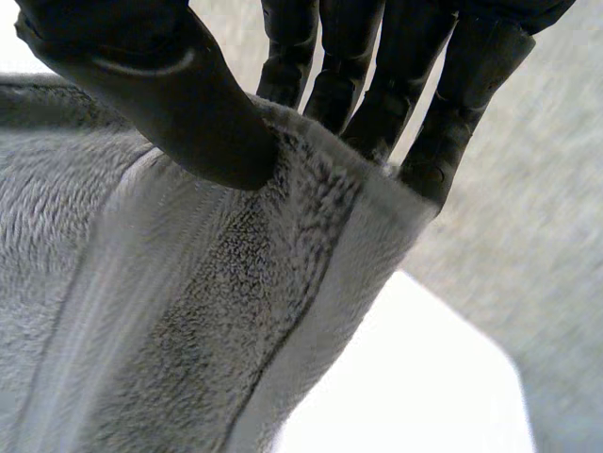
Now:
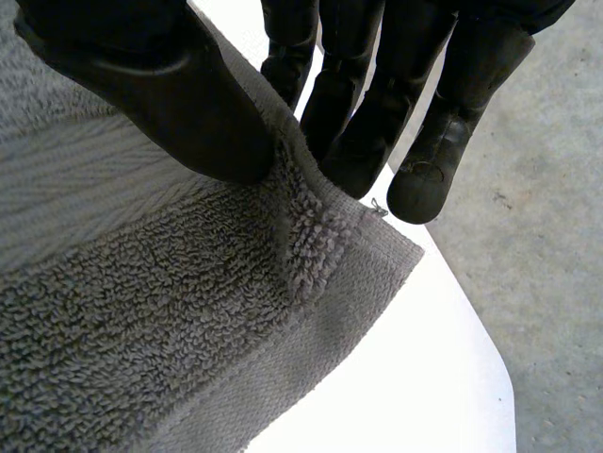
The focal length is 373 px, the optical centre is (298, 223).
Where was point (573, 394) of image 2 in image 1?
[564, 357]
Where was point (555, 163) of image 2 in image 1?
[467, 191]
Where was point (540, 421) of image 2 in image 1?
[552, 388]
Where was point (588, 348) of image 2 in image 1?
[556, 316]
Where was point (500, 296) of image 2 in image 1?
[476, 300]
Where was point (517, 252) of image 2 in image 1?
[472, 263]
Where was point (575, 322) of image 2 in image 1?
[537, 300]
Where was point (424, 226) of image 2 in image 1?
[397, 267]
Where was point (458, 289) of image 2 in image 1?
[442, 307]
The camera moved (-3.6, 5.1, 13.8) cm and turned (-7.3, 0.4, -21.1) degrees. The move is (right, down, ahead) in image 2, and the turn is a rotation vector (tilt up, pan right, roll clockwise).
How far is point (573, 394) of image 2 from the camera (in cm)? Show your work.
In image 1: (564, 357)
Lens distortion: small
Corrected for the turn = (564, 357) rotated by (7.3, -0.4, 21.1) degrees = (493, 386)
Parallax in x = 493 - 573 = -80 px
Pixels from centre = 493 - 298 = 195 px
Depth = (focal length * move right - pixels from centre * move ahead) / parallax = (373 * (-3.6) - 195 * 13.8) / (-80) = (-1342.8 - 2691) / (-80) = -4033.8 / (-80) = 50.4 cm
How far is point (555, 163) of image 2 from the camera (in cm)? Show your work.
In image 1: (467, 191)
Lens distortion: small
Corrected for the turn = (467, 191) rotated by (7.3, -0.4, 21.1) degrees = (474, 207)
Parallax in x = 474 - 555 = -81 px
Pixels from centre = 474 - 298 = 176 px
Depth = (focal length * move right - pixels from centre * move ahead) / parallax = (373 * (-3.6) - 176 * 13.8) / (-81) = (-1342.8 - 2428.8) / (-81) = -3771.6 / (-81) = 46.6 cm
